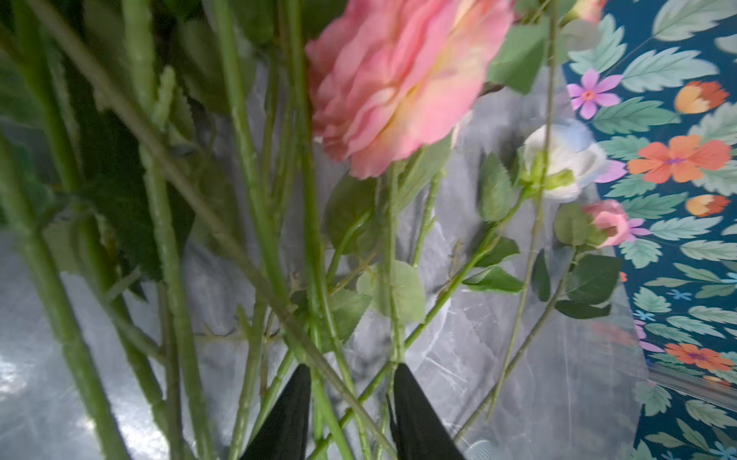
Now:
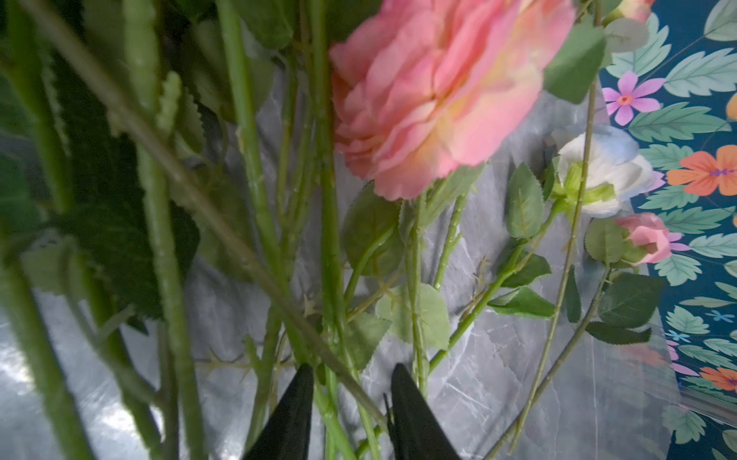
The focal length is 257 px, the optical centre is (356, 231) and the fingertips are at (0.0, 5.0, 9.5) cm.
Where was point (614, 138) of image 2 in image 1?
[572, 128]
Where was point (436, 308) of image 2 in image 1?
[413, 284]
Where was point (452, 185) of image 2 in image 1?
[422, 169]
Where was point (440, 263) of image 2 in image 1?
[417, 244]
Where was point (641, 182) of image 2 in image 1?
[596, 168]
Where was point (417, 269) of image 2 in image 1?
[392, 245]
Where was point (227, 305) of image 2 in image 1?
[218, 283]
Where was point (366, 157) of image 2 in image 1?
[341, 141]
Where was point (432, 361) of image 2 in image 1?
[411, 335]
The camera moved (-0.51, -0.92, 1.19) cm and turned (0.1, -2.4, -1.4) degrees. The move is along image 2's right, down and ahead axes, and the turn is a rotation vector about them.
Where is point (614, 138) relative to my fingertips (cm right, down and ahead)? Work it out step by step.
Match in image 1: (572, 128)
Lens distortion: small
Without the rotation = (572, 128) rotated by (-0.1, 2.4, 1.4) degrees = (593, 130)
Disparity in x = 593 − 614 = -21 px
Pixels from centre = 593 − 356 = 237 px
Depth = (focal length × move right − pixels from centre × move ahead) ÷ disparity = (257 × (-0.51) − 237 × 1.19) ÷ (-21) = (-131.07 − 282.03) ÷ (-21) = -413.1 ÷ (-21) = 19.7 cm
Right of the camera ≈ 19.9 cm
Down from the camera ≈ -6.7 cm
From the fingertips = (right, down, depth) − fingertips = (19.9, -6.7, 19.7) − (0.0, 5.0, 9.5) = (19.9, -11.7, 10.2) cm
If I closed now, would that point be between the fingertips? no
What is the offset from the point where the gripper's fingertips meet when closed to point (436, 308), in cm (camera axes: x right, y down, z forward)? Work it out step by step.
Match in image 1: (413, 284)
Lens distortion: small
Without the rotation = (413, 284) rotated by (-0.1, 2.4, 1.4) degrees = (423, 287)
Disparity in y = 287 − 308 = -21 px
Pixels from centre = 287 − 231 = 56 px
Depth = (focal length × move down − pixels from centre × move ahead) ÷ disparity = (257 × (-0.92) − 56 × 1.19) ÷ (-21) = (-236.44 − 66.64) ÷ (-21) = -303.08 ÷ (-21) = 14.4 cm
Right of the camera ≈ 4.5 cm
Down from the camera ≈ 4.0 cm
From the fingertips = (right, down, depth) − fingertips = (4.5, 4.0, 14.4) − (0.0, 5.0, 9.5) = (4.5, -1.0, 4.9) cm
If I closed now, would that point be between the fingertips? no
